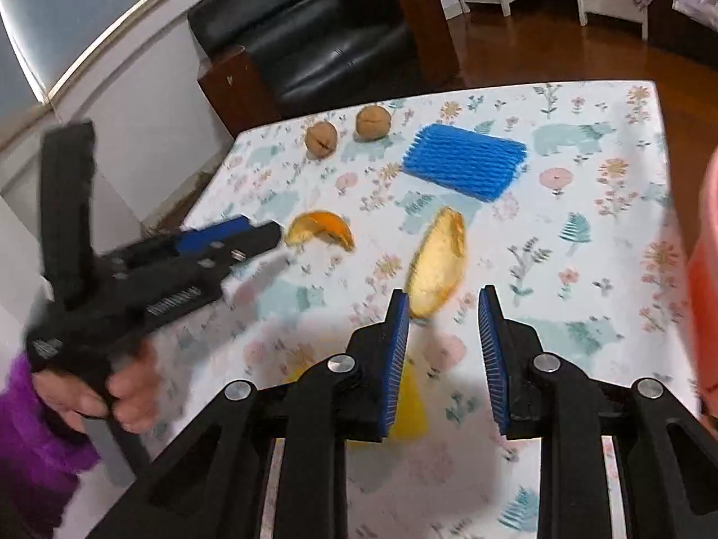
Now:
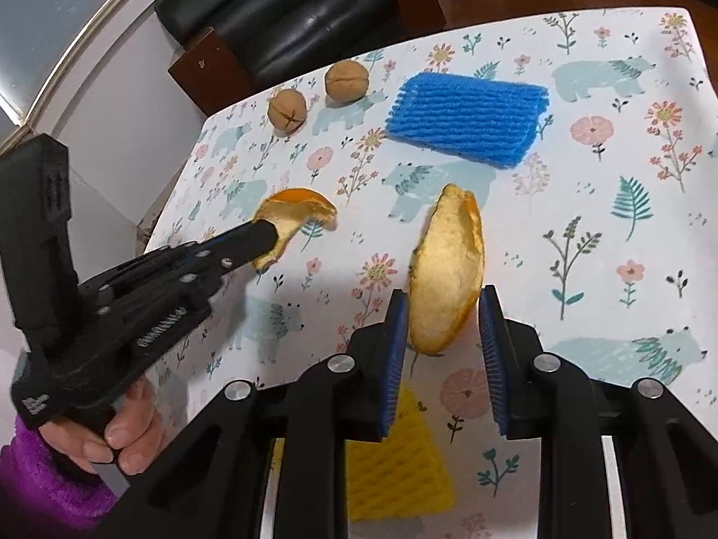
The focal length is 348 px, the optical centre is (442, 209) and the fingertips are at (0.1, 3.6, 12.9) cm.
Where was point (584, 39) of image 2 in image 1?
[563, 106]
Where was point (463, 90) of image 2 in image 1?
[463, 141]
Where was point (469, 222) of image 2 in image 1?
[456, 233]
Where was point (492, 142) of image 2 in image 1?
[480, 182]
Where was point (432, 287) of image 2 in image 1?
[425, 277]
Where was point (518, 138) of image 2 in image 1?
[499, 180]
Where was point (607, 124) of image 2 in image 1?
[568, 174]
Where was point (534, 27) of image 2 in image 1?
[525, 94]
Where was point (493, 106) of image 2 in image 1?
[483, 155]
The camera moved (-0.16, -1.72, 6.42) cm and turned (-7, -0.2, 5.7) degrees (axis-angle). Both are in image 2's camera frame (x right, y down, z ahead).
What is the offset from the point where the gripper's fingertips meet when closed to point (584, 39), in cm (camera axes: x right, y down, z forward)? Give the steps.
Same point in image 1: (563, 106)
Lens distortion: too large to triangulate
Depth ~ 20.0 cm
Right of the camera ~ 9.6 cm
Down from the camera ~ -11.4 cm
From the fingertips = (right, down, depth) - fingertips = (9.6, -11.4, 20.0) - (0.1, 3.6, 12.9) = (9.5, -15.0, 7.1) cm
Between the fingers? no
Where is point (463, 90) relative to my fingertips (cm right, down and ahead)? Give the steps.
Same point in image 1: (463, 141)
Lens distortion: small
Corrected for the turn = (463, 141) rotated by (7, 0.2, -5.7) degrees = (456, 94)
Disparity in x = 456 - 463 = -7 px, too small to triangulate
Depth ~ 19.0 cm
Right of the camera ~ 1.2 cm
Down from the camera ~ -6.7 cm
From the fingertips = (right, down, depth) - fingertips = (1.2, -6.7, 19.0) - (0.1, 3.6, 12.9) = (1.1, -10.3, 6.1) cm
Between the fingers? no
